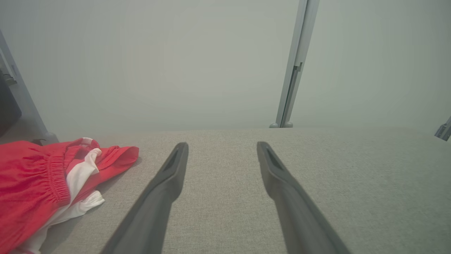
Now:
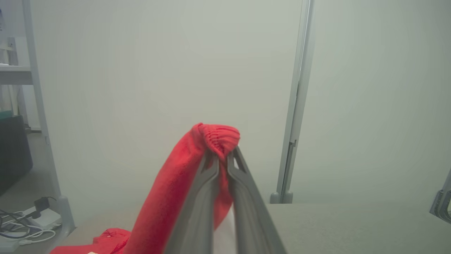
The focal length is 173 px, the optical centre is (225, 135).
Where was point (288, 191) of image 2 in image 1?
[288, 122]
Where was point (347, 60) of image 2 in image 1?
out of view
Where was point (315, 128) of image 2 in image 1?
[325, 48]
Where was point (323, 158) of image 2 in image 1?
[329, 86]
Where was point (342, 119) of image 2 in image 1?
[356, 38]
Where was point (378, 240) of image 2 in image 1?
[385, 156]
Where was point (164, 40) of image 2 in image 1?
out of view
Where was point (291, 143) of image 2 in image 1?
[295, 67]
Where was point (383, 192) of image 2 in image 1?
[386, 124]
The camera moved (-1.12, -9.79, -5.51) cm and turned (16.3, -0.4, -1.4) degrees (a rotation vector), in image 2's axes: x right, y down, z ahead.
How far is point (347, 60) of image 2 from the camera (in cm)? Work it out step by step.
In image 1: out of view, so can't triangulate
Depth by eye ≈ 70.8 cm
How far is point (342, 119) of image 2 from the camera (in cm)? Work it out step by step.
In image 1: (356, 38)
Lens distortion: too large to triangulate
Depth by eye ≈ 77.2 cm
